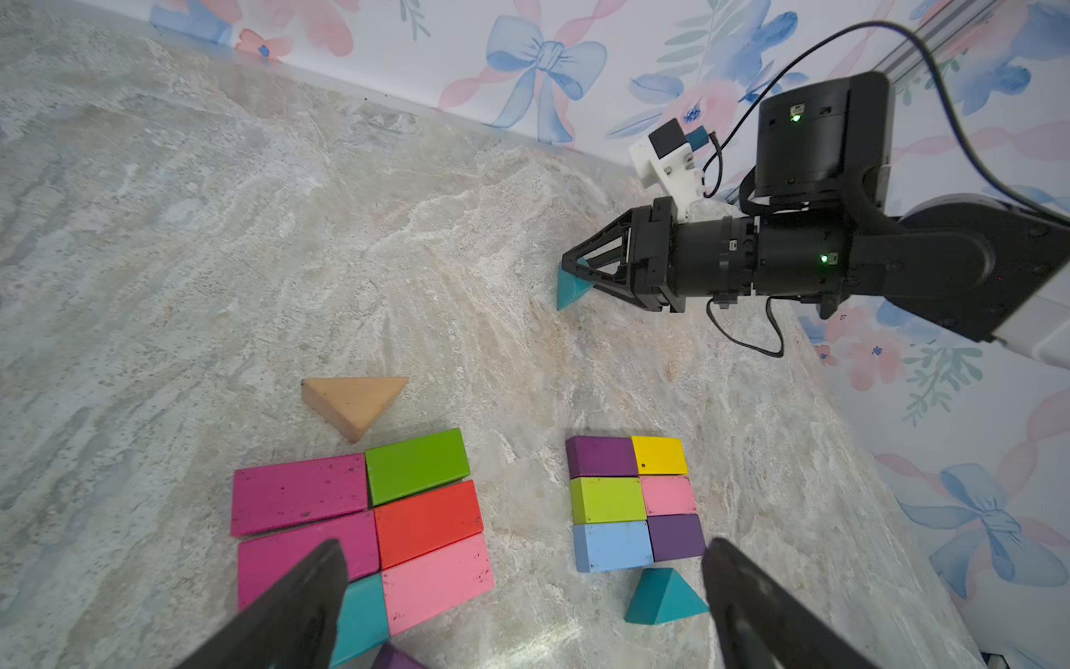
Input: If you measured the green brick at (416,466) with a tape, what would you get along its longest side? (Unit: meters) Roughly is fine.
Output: 0.06 m.
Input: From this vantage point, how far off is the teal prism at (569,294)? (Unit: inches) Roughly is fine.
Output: 14 in.
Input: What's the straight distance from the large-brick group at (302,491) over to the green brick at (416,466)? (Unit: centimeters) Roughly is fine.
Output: 6 cm.
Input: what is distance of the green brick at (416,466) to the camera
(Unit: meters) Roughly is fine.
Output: 0.23 m.
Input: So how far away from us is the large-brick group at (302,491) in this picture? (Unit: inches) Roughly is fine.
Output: 8 in.
